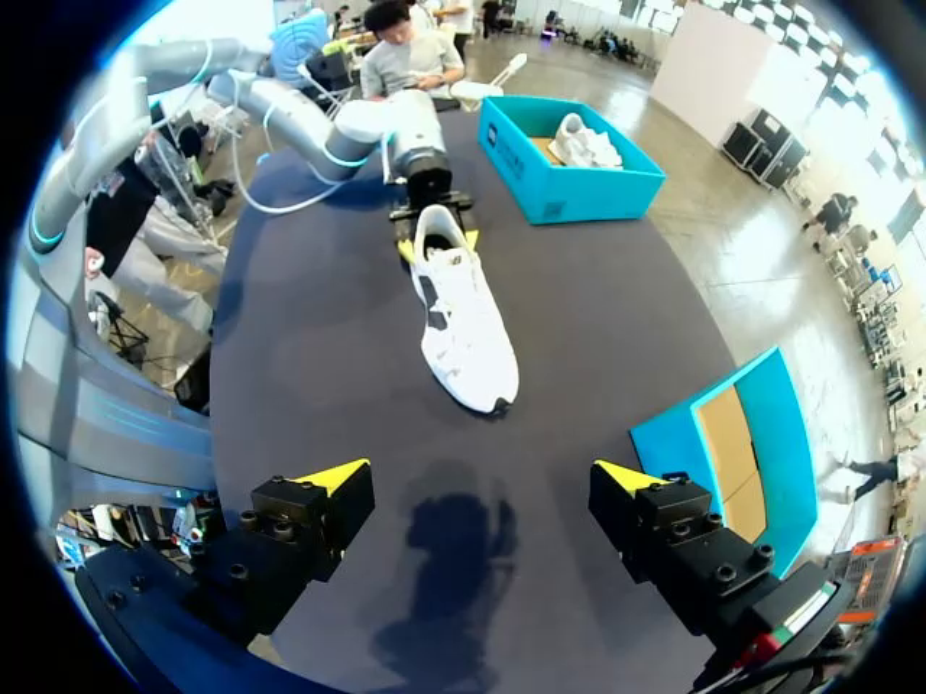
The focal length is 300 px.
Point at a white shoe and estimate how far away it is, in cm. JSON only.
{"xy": [468, 350], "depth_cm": 35.8}
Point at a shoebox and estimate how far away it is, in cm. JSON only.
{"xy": [554, 194], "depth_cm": 47.7}
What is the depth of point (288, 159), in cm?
60.6
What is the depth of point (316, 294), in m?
0.448
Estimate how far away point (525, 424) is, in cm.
40.4
